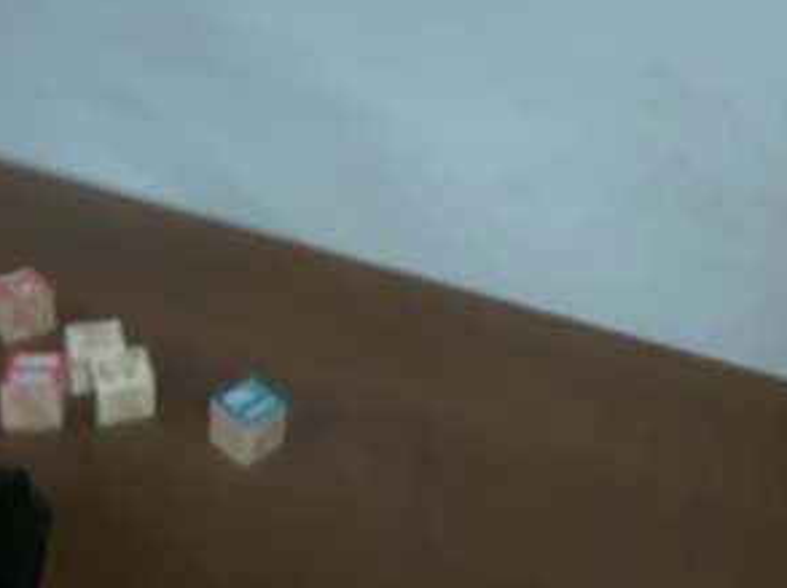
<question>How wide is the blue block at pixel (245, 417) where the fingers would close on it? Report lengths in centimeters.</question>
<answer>around 4.3 centimeters</answer>
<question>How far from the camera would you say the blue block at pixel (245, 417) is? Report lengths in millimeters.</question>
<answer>around 480 millimeters</answer>
